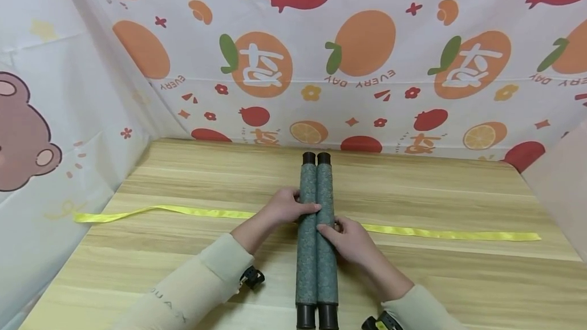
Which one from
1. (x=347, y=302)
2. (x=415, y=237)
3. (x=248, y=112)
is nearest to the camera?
(x=347, y=302)

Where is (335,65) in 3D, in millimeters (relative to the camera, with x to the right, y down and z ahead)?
(83, -218, 525)

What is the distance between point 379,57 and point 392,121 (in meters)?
0.199

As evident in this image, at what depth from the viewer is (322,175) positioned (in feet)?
1.926

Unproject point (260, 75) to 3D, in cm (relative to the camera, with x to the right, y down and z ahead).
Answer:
(-6.9, -20.5, 54.9)

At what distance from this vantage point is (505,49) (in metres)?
0.507

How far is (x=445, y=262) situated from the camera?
1.783 ft

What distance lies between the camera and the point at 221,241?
1.378ft

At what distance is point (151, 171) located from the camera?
25.60 inches

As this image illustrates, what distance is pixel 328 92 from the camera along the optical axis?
582mm

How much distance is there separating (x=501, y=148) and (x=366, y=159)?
13.43 inches

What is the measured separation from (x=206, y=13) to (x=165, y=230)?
46.6 cm

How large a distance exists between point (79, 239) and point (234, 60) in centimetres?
49.4

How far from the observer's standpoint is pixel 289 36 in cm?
47.9

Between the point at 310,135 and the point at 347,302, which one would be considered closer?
the point at 347,302

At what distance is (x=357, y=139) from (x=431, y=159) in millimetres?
222

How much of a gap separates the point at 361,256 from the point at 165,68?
0.549 metres

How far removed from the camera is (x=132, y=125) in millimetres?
600

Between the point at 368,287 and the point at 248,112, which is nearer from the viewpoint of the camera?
the point at 368,287

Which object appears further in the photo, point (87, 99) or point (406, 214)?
point (406, 214)

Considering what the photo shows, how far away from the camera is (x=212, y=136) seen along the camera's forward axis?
73.9 cm

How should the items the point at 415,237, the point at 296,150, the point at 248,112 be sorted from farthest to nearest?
the point at 296,150 → the point at 248,112 → the point at 415,237

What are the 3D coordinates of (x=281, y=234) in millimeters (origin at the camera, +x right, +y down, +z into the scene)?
(-24, 158, 554)
